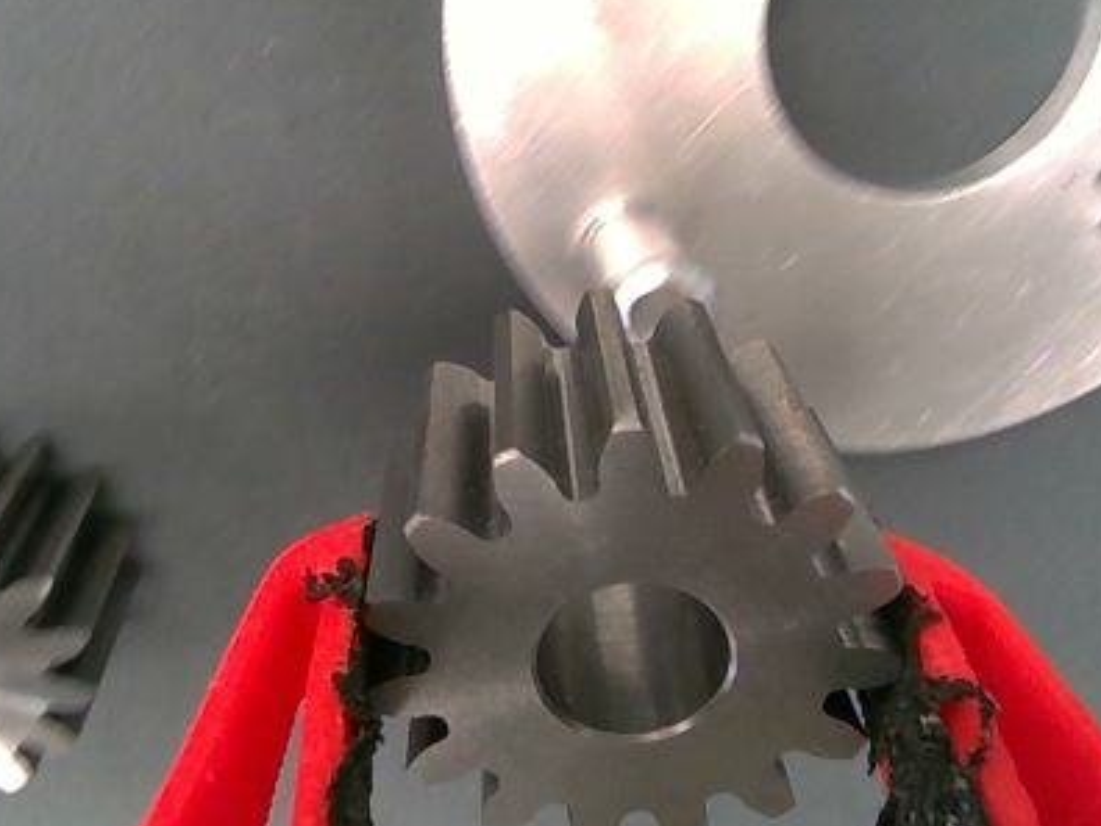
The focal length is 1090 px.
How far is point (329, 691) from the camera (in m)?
0.074
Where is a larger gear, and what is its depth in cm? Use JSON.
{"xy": [635, 571], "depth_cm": 7.9}
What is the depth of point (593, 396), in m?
0.083
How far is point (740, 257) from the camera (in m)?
0.164
